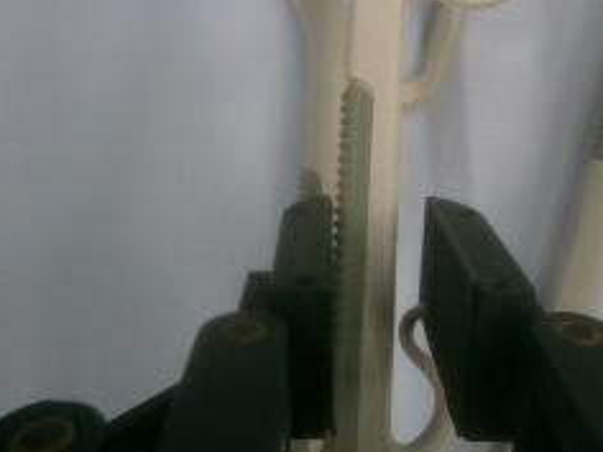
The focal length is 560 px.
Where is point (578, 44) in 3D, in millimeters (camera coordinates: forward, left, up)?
(147, -76, 50)

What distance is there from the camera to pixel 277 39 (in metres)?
0.15

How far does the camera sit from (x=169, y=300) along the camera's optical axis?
154 mm

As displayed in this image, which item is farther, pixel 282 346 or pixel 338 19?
pixel 338 19

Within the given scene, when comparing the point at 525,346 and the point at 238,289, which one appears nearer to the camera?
the point at 525,346

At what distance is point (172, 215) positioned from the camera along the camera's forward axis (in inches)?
6.00

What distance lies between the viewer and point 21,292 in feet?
0.51

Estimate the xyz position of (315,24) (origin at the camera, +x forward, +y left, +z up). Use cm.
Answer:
(14.4, -0.4, 5.3)

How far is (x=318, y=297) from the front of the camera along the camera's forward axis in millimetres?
73

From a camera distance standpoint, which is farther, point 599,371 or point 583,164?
point 583,164

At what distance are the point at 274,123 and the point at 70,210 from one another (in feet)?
0.20

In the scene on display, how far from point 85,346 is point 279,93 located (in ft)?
0.29

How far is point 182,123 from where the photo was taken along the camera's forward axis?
151 mm

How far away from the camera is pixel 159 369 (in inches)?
6.10

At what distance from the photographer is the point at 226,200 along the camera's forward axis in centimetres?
15.2

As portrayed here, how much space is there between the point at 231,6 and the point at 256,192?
0.05 m

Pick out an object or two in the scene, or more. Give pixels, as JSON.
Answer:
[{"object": "hanger", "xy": [366, 282]}]

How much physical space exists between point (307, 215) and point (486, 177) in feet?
0.25
